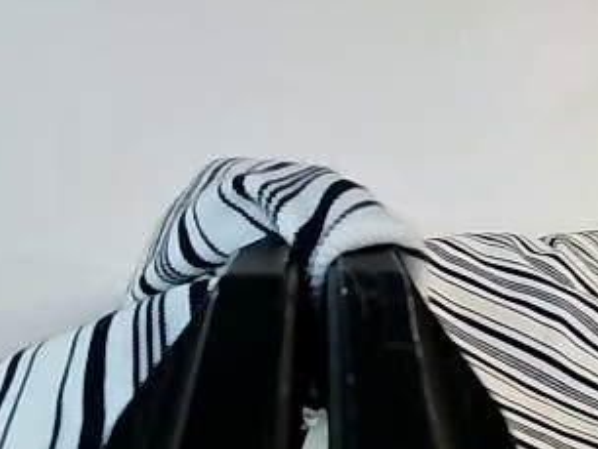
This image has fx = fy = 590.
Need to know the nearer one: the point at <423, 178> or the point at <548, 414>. The point at <548, 414>.
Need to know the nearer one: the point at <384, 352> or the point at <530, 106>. The point at <384, 352>.
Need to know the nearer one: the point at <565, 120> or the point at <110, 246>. The point at <110, 246>.
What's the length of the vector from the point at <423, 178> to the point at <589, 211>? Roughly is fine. Roughly 6 inches.
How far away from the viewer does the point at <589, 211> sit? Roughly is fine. Roughly 15 inches.
